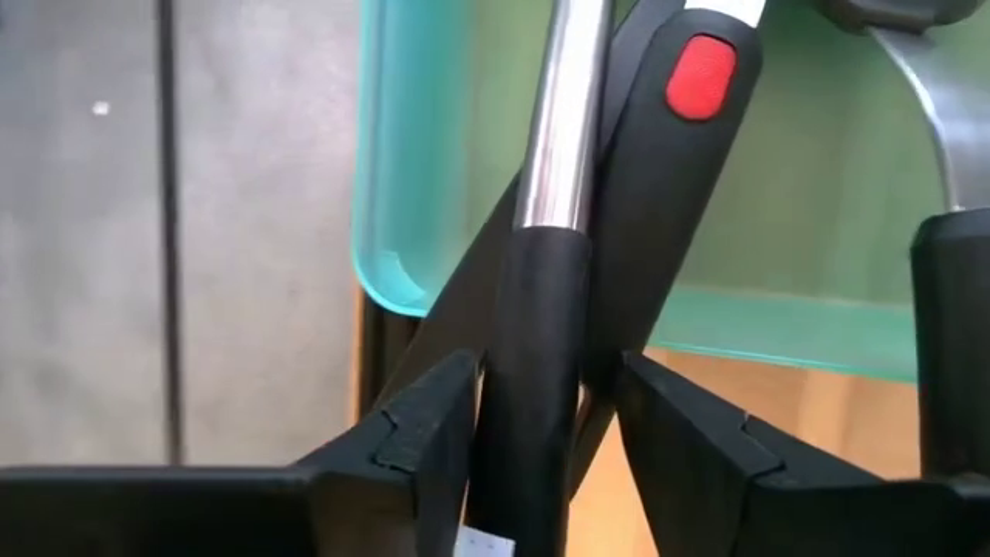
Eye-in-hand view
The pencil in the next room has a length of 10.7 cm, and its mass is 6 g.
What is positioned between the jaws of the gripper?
A black utensil handle
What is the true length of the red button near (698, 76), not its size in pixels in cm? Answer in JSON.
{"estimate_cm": 2}
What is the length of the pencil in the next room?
The pencil in the next room has a length of 10.7 cm.
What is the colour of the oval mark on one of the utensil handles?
Red
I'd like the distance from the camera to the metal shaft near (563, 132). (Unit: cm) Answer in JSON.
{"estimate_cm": 10}
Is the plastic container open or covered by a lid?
The plastic container is open.
